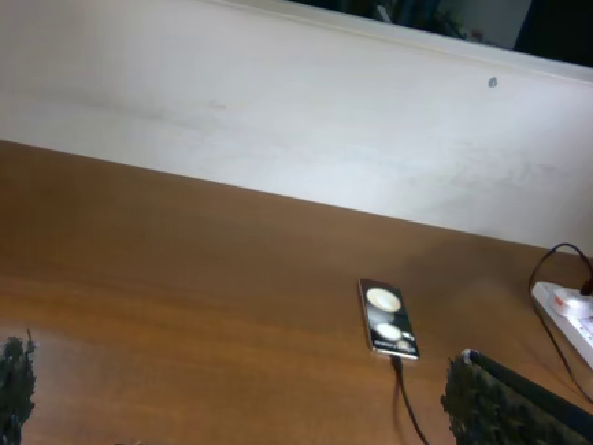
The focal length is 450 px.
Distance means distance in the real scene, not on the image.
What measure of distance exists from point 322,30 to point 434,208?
0.471m

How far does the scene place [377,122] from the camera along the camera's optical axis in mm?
934

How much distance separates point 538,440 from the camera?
0.076 metres

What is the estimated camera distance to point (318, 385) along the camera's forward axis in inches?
22.19

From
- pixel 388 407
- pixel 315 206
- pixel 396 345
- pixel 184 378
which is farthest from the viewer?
pixel 315 206

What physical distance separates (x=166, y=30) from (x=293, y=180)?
1.313ft

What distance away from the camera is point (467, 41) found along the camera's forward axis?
877mm

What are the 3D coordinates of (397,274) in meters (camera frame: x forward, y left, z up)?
(0.841, -0.182, -0.095)

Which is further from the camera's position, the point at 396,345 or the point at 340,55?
the point at 340,55

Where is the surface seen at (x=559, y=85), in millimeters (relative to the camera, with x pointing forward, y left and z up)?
(923, -513, 270)

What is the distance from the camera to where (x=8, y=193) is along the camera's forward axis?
732 millimetres

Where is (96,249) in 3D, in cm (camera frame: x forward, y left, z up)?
(66.7, 31.3, -4.3)

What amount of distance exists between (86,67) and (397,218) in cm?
74.2

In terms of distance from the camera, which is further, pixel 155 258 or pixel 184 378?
pixel 155 258

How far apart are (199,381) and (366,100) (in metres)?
0.638

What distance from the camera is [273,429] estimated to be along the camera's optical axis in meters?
0.491

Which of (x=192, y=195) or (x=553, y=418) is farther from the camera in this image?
(x=192, y=195)

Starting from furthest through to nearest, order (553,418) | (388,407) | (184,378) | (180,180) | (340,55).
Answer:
(180,180), (340,55), (388,407), (184,378), (553,418)

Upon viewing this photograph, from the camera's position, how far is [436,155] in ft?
3.217

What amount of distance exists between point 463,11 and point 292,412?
0.769 metres

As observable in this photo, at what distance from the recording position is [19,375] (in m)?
0.085

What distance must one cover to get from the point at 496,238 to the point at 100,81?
0.945 metres

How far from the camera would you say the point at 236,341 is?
58.5 cm
